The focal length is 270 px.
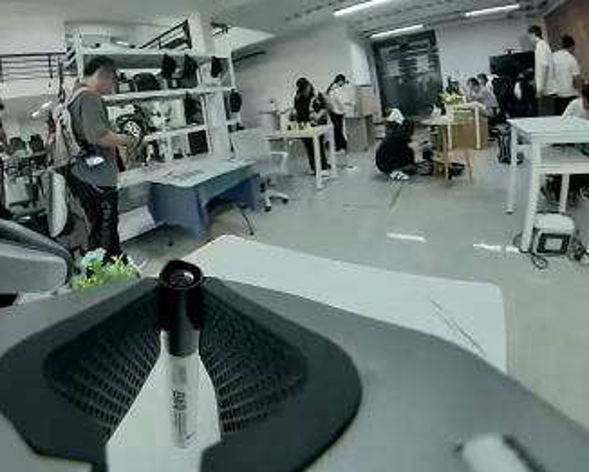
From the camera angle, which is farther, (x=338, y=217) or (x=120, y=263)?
(x=338, y=217)

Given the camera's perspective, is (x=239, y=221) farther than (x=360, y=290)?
Yes

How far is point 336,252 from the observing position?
7.401 ft

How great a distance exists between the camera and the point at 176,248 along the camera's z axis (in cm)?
228.5

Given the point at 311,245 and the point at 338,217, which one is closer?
the point at 311,245

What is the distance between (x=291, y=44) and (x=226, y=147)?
9.773ft

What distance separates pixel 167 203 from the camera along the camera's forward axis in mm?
1990

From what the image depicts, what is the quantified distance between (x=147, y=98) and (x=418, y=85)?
5.530 m

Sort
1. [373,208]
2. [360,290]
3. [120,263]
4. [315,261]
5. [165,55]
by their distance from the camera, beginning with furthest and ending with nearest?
1. [373,208]
2. [165,55]
3. [315,261]
4. [360,290]
5. [120,263]

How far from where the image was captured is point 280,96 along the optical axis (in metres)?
5.223

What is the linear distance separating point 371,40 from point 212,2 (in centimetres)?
380.8

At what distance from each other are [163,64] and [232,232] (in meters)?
1.794

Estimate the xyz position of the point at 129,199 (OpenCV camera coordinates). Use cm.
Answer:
(-179.1, -32.2, 263.4)

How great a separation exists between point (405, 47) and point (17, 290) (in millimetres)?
6784

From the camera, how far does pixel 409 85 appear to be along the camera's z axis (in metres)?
5.447

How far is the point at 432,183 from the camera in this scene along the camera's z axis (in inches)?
135.41

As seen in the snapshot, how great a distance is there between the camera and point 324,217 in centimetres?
281.6

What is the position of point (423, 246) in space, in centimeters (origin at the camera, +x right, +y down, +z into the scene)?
(98.1, 11.3, 222.1)

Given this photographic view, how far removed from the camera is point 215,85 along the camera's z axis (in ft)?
9.473

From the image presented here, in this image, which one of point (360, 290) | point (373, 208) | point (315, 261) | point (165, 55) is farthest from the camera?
point (373, 208)

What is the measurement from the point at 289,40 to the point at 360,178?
3.240 m

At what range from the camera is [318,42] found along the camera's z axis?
4659 mm

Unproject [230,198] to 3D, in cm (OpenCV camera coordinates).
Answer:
(-53.6, -31.4, 231.6)
